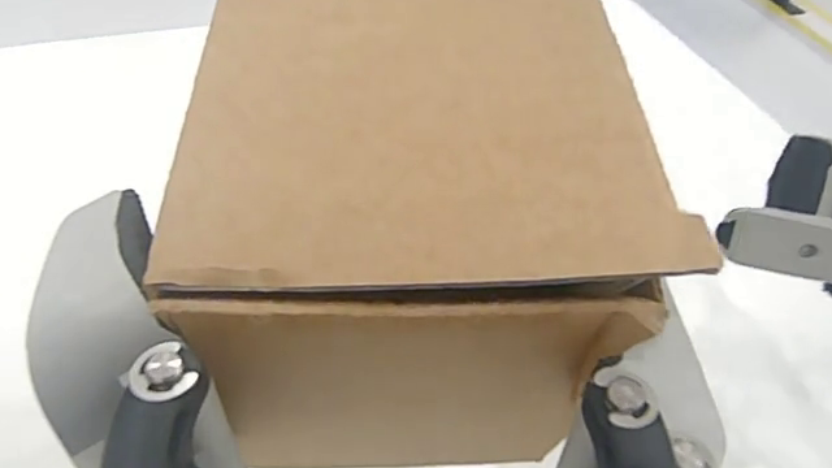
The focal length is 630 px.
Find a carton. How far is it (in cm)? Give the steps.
Location: (403, 193)
Endpoints: (157, 217), (695, 215)
Size in pixels = √((695 - 157)² + (217 - 215)²) = 538 px
Real size ≈ 8.4 cm
Depth = focal length · real size / size in pixels = 630 · 8.4 / 538 = 9.8 cm
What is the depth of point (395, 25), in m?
0.12
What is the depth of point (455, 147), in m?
0.10
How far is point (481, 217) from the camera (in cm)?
9.6
